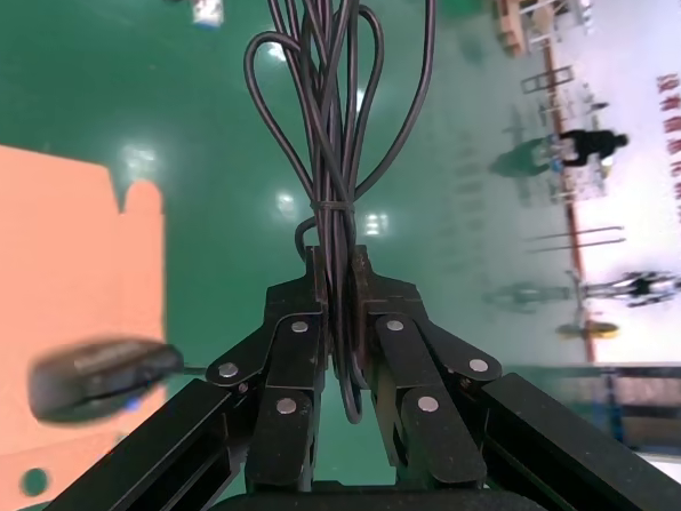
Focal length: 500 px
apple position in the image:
Can't see any apple
